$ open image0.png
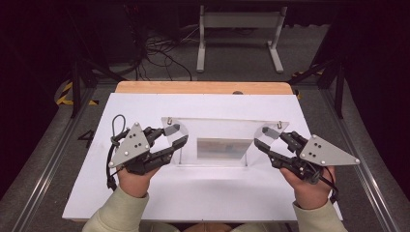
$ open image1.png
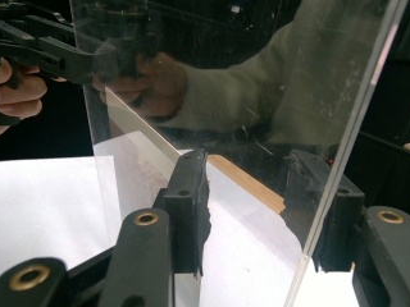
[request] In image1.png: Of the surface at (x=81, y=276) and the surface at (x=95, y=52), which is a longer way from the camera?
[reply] The surface at (x=95, y=52)
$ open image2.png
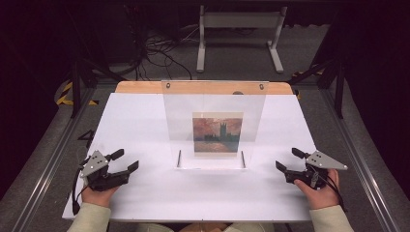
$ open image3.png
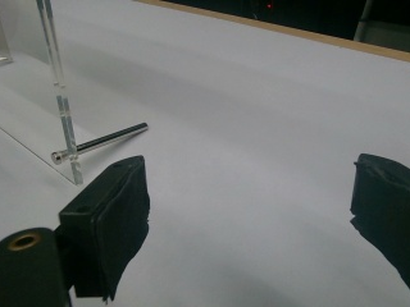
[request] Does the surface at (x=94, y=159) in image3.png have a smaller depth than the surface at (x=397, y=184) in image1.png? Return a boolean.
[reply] True
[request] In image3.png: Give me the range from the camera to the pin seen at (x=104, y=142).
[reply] 197 mm
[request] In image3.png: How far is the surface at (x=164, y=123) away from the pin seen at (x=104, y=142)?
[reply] 48 mm
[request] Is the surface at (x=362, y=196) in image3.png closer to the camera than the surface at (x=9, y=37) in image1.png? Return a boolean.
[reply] True
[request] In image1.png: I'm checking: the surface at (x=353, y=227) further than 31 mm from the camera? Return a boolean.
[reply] True
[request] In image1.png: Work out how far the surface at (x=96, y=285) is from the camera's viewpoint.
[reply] 64 mm
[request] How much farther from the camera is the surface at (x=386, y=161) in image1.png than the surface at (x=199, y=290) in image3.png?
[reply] 1455 mm
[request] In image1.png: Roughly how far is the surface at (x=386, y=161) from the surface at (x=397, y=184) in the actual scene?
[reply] 167 mm
